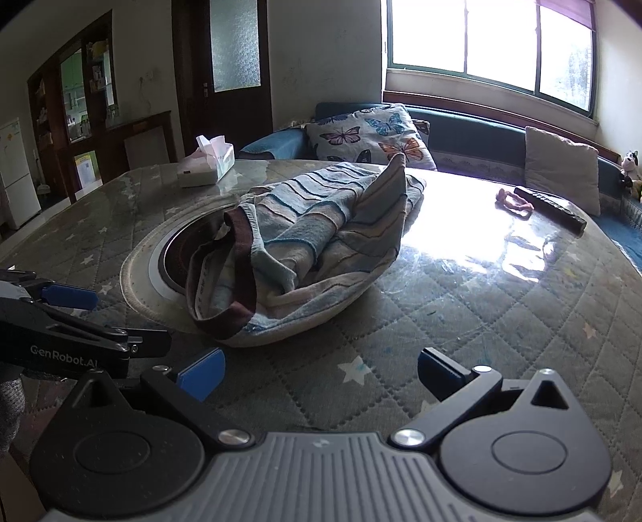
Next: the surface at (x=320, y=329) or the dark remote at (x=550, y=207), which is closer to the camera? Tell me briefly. Looks like the surface at (x=320, y=329).
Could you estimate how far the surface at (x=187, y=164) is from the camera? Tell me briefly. 19.7 in or so.
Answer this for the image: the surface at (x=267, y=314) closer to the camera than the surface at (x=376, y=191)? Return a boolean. True
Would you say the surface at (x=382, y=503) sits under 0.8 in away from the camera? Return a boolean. False
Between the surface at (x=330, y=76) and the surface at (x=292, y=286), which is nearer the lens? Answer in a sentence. Pretty sure it's the surface at (x=292, y=286).
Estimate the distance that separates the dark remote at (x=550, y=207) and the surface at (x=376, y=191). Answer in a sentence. I'd say 14.8 in.
